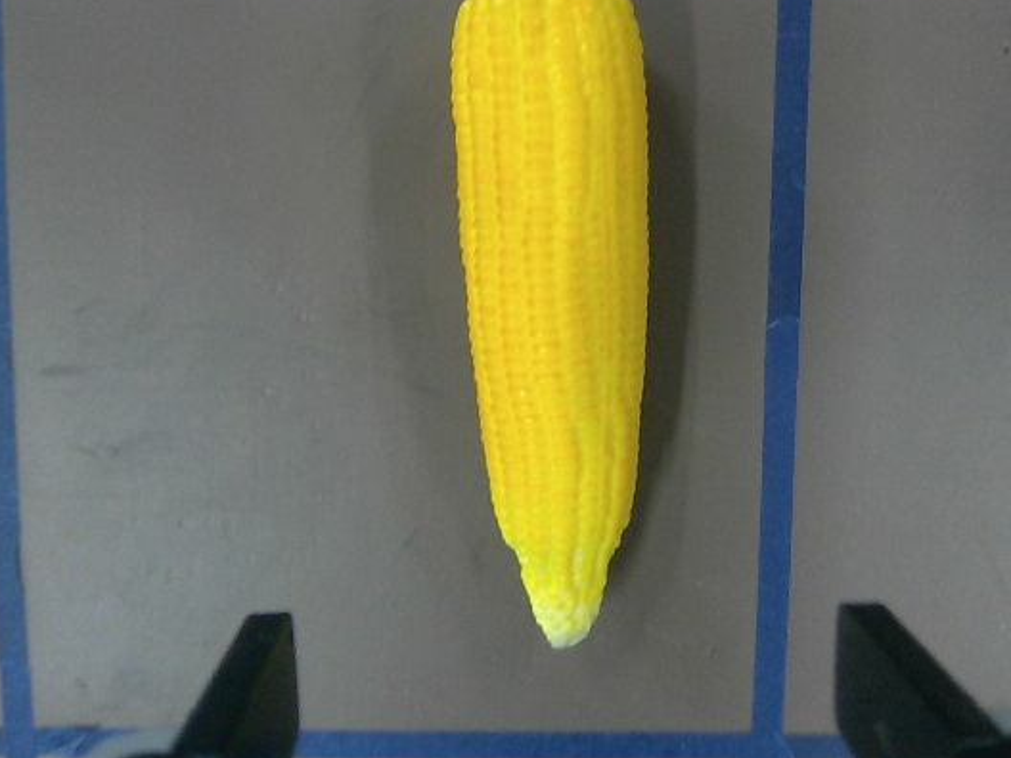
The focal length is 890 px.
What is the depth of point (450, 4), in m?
0.253
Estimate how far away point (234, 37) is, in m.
0.254
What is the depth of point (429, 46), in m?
0.254
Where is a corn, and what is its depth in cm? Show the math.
Pixel: (548, 52)
Edge pixels: (467, 300), (645, 291)
Size in pixels = √((645 − 467)² + (300 − 291)²) = 178 px
Actual size ≈ 4.6 cm
Distance from the camera = focal length × actual size ÷ size in pixels = 890 × 4.6 ÷ 178 = 23.0 cm
